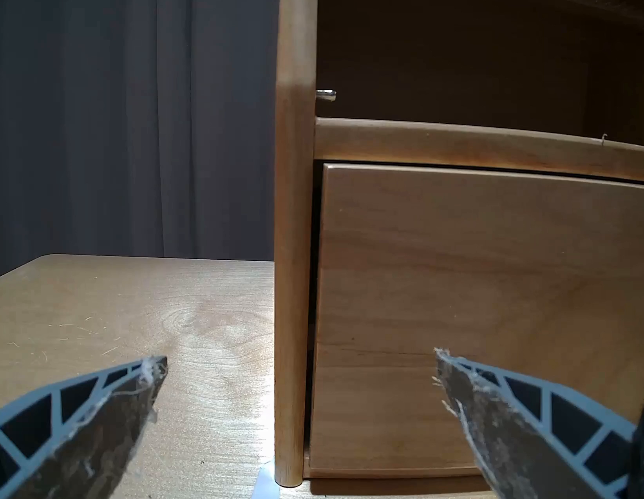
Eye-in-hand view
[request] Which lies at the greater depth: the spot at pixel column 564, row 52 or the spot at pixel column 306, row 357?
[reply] the spot at pixel column 564, row 52
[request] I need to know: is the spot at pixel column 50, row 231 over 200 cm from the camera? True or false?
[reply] false
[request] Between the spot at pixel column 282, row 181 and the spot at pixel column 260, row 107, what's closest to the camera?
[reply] the spot at pixel column 282, row 181
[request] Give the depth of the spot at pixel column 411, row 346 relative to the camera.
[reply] 15.1 cm
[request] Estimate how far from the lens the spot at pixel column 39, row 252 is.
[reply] 94.6 cm
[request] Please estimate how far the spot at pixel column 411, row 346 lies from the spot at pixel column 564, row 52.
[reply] 51.6 cm
